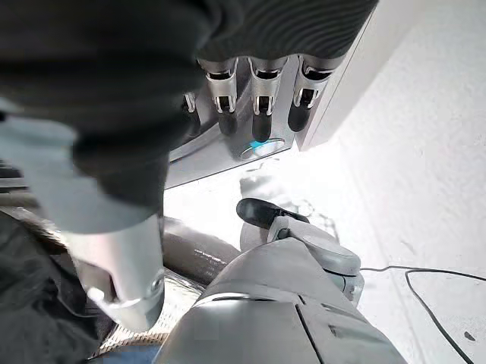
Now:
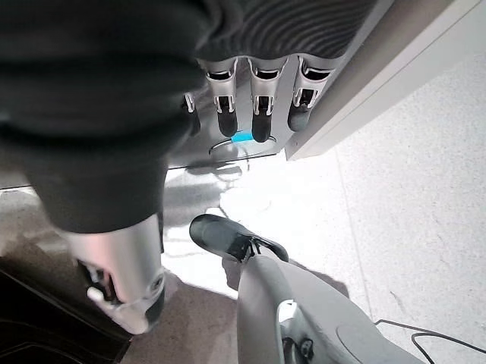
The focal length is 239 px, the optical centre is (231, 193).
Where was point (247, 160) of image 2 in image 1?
[268, 157]
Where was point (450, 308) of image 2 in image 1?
[461, 249]
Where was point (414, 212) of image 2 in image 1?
[415, 173]
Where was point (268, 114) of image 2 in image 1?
on the gripper
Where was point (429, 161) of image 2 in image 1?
[424, 128]
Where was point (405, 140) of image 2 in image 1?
[399, 114]
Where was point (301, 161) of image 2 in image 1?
[311, 150]
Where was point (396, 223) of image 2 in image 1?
[400, 185]
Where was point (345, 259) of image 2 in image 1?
[358, 220]
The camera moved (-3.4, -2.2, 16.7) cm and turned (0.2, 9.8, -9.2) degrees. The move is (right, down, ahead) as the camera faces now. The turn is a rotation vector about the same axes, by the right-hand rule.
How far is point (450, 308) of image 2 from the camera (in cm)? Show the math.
Same point in image 1: (461, 249)
Lens distortion: small
With the camera's turn undone = (461, 249) rotated by (-0.2, -9.8, 9.2) degrees = (383, 271)
Disparity in x = 383 - 450 = -67 px
Pixels from centre = 383 - 231 = 152 px
Depth = (focal length * move right - pixels from centre * move ahead) / disparity = (239 * (-3.4) - 152 * 16.7) / (-67) = (-812.6 - 2538.4) / (-67) = -3351 / (-67) = 50.0 cm
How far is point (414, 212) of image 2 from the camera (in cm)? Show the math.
Same point in image 1: (415, 173)
Lens distortion: small
With the camera's turn undone = (415, 173) rotated by (-0.2, -9.8, 9.2) degrees = (358, 199)
Disparity in x = 358 - 414 = -56 px
Pixels from centre = 358 - 231 = 127 px
Depth = (focal length * move right - pixels from centre * move ahead) / disparity = (239 * (-3.4) - 127 * 16.7) / (-56) = (-812.6 - 2120.9) / (-56) = -2933.5 / (-56) = 52.4 cm
